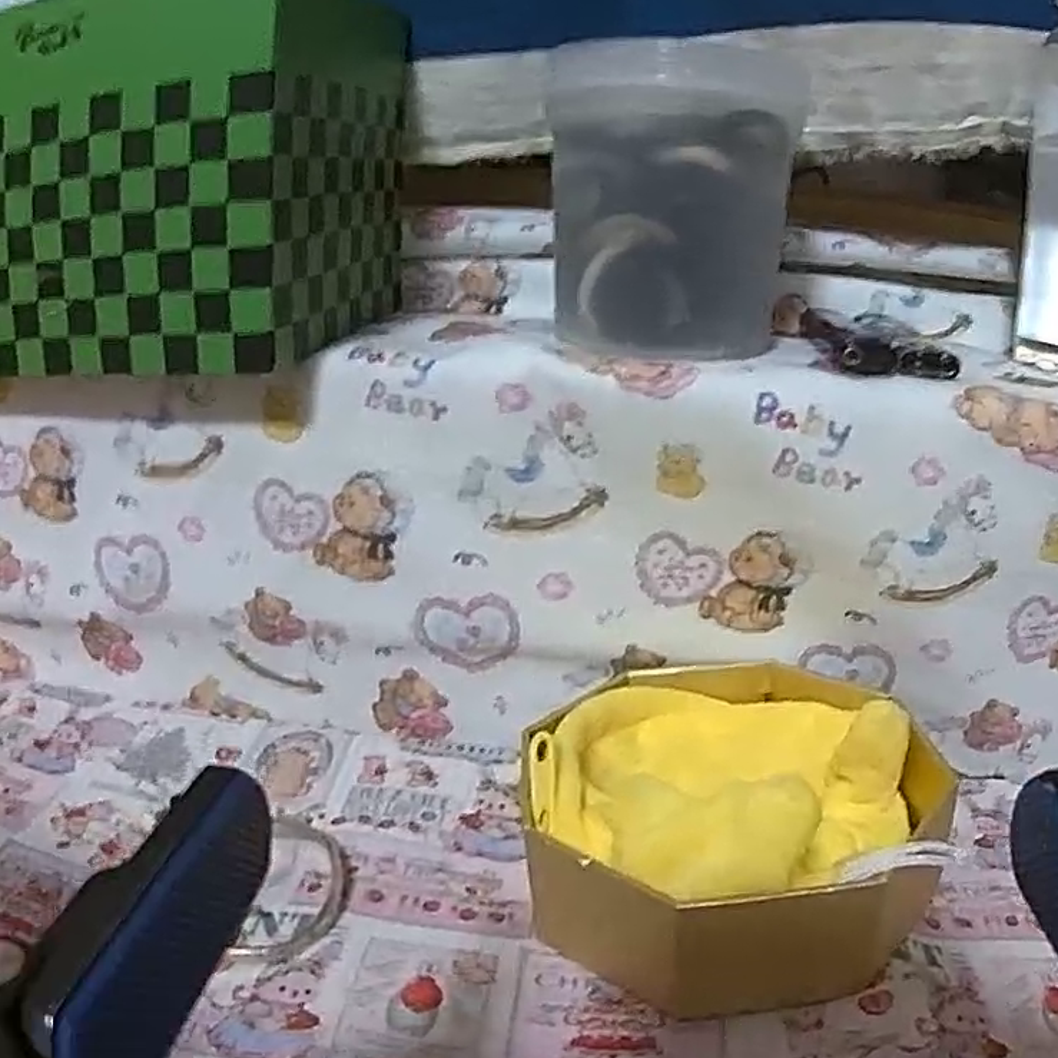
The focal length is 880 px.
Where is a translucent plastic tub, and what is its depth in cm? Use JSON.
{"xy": [677, 138], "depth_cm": 25.5}
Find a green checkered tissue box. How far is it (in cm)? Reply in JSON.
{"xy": [152, 171], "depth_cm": 22.0}
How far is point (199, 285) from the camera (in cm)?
23.4
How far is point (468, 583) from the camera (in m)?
0.287
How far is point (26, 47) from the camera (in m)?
0.202
